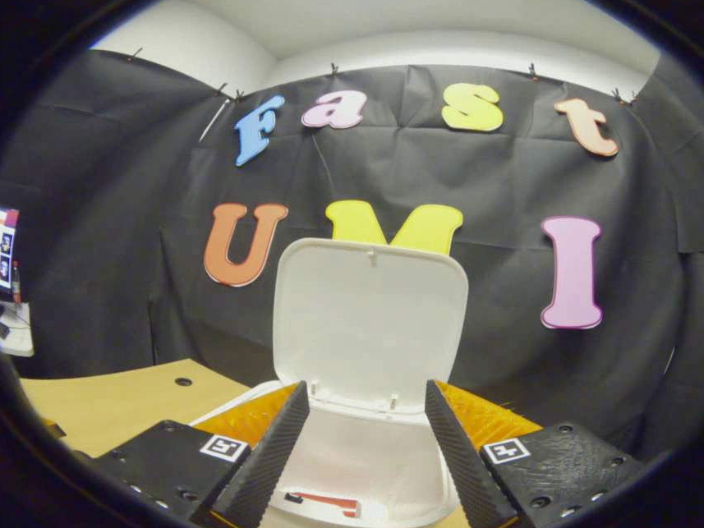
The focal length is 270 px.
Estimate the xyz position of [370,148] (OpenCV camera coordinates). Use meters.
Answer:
(0.049, -0.383, 0.695)

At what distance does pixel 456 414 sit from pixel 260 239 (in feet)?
2.499

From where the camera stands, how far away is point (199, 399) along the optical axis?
21.69 inches

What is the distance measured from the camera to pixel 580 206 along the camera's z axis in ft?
1.490

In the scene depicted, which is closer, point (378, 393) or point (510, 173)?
point (378, 393)

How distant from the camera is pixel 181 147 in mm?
872

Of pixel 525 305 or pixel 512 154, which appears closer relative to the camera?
pixel 525 305

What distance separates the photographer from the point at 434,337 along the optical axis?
23.2cm

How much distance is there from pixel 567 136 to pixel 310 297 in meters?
0.832

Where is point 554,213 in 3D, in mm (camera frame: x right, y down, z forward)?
(489, -145, 488)

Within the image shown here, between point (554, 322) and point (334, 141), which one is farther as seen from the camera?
point (334, 141)

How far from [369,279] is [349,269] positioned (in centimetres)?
2.2

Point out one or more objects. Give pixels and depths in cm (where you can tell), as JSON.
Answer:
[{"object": "lid", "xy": [370, 323], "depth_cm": 24.7}, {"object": "garbage bin", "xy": [352, 458]}]

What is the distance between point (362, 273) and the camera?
0.250 meters

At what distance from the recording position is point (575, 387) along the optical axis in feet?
1.291

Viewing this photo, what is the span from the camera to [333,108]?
2.528ft

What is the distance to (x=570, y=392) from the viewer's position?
1.302ft

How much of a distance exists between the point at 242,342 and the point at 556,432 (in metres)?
0.818
